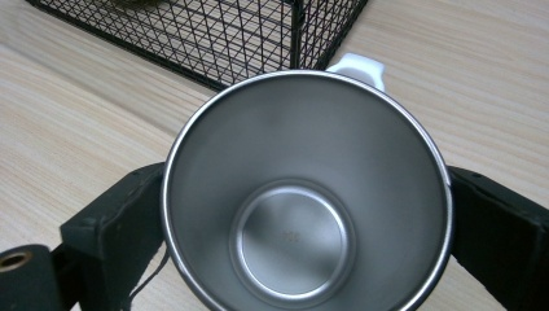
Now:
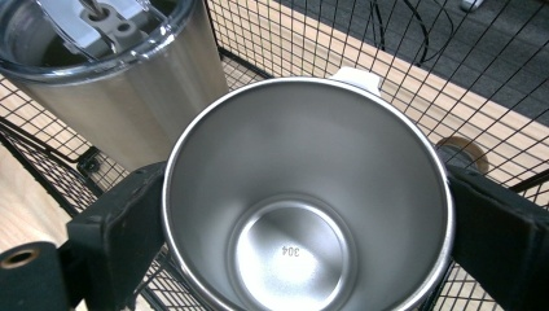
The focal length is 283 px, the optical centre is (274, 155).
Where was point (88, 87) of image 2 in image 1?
out of view
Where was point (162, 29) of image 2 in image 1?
out of view
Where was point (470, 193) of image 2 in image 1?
on the gripper
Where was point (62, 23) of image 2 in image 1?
out of view
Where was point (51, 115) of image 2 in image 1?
out of view
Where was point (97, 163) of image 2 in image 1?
out of view
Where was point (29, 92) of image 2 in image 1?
out of view
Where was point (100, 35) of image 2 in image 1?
out of view
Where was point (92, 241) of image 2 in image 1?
on the gripper
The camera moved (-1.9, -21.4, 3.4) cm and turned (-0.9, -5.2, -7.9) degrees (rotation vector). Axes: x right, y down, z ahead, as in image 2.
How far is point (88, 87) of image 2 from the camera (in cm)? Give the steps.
Match in image 1: out of view, so can't triangulate
Depth ≈ 9.9 cm
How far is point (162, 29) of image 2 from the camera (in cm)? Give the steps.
Match in image 1: out of view, so can't triangulate
Depth ≈ 10.4 cm
